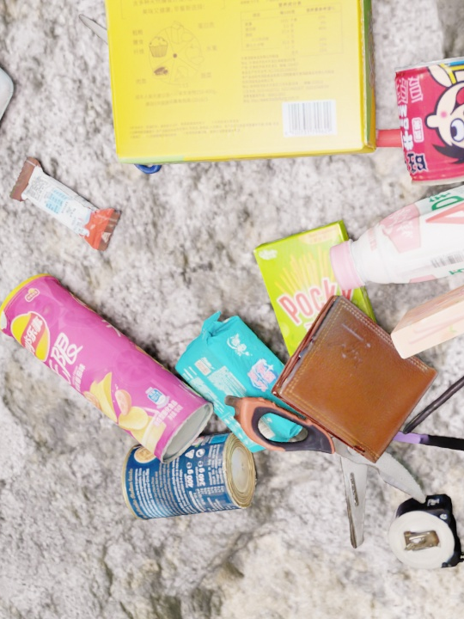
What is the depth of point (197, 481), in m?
0.733
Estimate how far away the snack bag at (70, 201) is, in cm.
74.7
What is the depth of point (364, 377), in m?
0.650
